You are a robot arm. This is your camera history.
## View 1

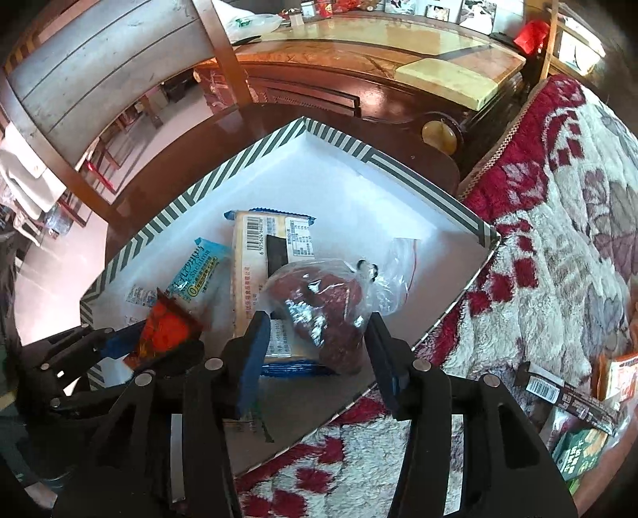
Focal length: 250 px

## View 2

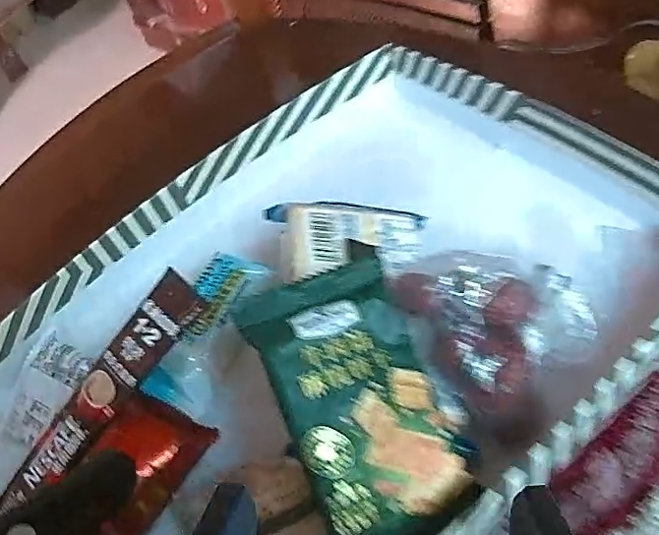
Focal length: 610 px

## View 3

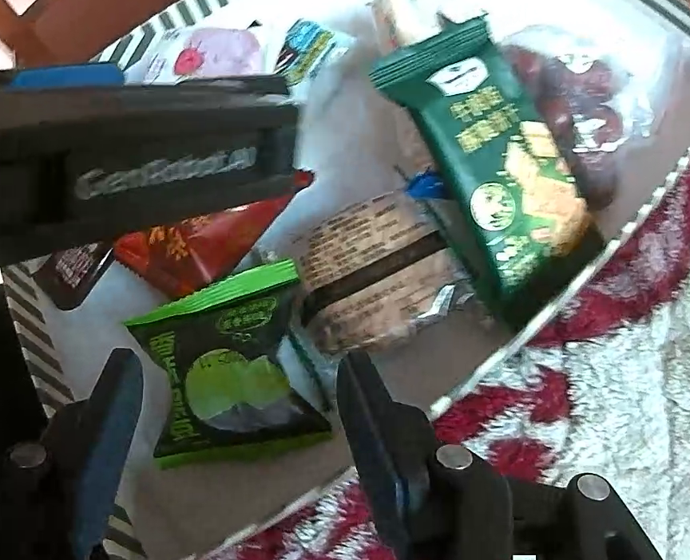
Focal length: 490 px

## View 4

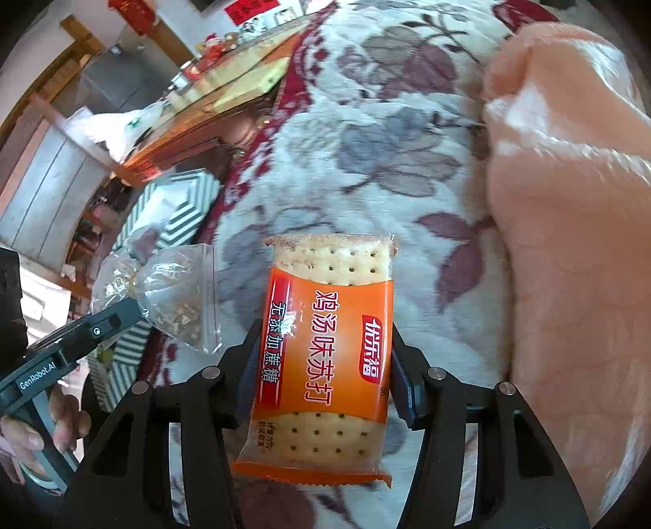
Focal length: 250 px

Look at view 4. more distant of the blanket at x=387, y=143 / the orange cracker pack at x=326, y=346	the blanket
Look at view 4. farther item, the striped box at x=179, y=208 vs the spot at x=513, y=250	the striped box at x=179, y=208
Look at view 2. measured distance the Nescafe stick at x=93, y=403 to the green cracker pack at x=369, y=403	12 centimetres
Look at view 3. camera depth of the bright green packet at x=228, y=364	14 centimetres
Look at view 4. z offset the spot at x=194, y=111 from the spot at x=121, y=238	22 centimetres
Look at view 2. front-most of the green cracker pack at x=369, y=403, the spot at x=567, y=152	the green cracker pack at x=369, y=403
